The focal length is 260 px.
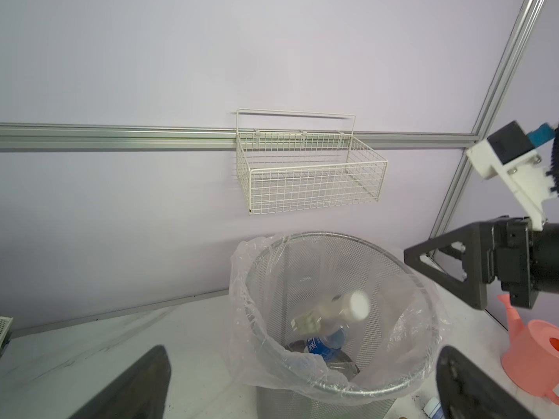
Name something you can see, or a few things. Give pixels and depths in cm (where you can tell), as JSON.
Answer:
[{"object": "pink watering can", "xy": [539, 354], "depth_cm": 48.5}, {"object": "white cap", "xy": [360, 306]}]

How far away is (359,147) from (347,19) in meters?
0.25

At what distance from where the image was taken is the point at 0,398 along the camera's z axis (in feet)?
1.65

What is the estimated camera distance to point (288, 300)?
511mm

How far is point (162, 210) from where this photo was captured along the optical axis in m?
0.59

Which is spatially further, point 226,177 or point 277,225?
point 277,225

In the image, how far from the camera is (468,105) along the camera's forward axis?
68.2 centimetres

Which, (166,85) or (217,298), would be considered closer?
(166,85)

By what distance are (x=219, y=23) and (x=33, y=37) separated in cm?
25.7

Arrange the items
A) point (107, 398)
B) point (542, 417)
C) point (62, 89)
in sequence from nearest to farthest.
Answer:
1. point (107, 398)
2. point (62, 89)
3. point (542, 417)

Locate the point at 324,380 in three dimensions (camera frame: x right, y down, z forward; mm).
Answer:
(46, 160, 260)

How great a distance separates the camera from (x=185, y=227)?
0.62 metres

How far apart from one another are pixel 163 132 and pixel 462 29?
26.86 inches

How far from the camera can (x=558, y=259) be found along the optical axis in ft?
0.61

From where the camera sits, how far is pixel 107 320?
24.96 inches

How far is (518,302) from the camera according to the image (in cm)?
19.4

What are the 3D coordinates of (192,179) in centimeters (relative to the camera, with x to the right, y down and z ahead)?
(-17.9, -5.9, 57.4)

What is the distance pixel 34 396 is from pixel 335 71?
790 mm
